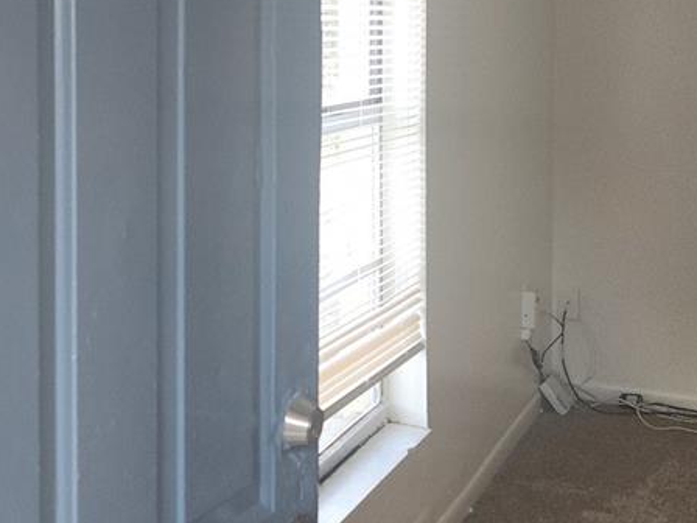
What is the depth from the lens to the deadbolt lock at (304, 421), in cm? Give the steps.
Edges: (301, 398), (301, 450)
Real size across the line of sight ≈ 5.7 cm
Apparent size = 450 - 398 = 52 px
Focal length ≈ 1240 px
Distance from the camera = focal length × real size / apparent size = 1240 × 5.7 / 52 = 135.9 cm
